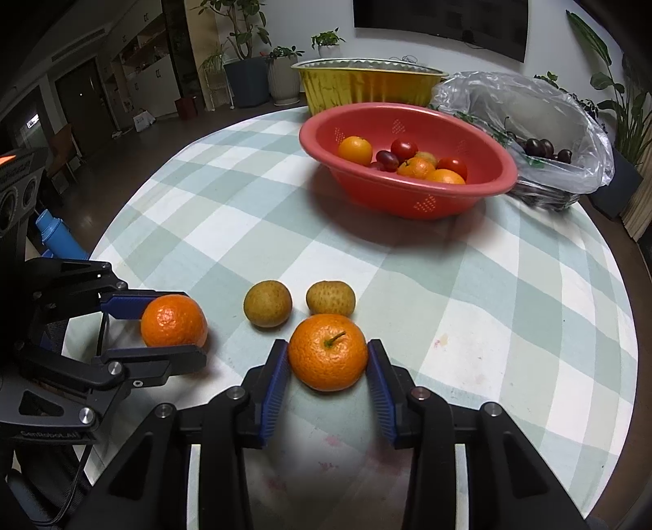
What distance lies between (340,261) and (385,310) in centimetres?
4.7

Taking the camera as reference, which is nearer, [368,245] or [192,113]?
[368,245]

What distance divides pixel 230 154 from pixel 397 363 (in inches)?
12.56

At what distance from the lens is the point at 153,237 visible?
204 millimetres

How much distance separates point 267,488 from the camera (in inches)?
3.63

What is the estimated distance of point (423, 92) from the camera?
9.40 inches

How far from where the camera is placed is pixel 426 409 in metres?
0.07

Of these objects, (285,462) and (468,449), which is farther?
(285,462)

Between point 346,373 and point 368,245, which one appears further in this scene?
point 368,245

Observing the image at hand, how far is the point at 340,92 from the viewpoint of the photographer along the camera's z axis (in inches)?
9.95

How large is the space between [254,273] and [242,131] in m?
0.31

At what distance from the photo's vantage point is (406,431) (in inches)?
2.54

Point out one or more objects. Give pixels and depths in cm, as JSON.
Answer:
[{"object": "red plastic colander bowl", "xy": [424, 199], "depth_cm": 15.2}, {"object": "gold foil tray", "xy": [366, 88], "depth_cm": 23.4}, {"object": "short green stem", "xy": [335, 338], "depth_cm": 10.7}]

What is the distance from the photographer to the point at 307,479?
0.10 m

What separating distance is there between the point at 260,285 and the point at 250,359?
0.04 meters

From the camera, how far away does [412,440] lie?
64 millimetres

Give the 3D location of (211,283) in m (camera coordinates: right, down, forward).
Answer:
(-0.083, 0.000, 0.167)

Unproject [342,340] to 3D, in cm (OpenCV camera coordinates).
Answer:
(0.7, 2.5, 10.8)
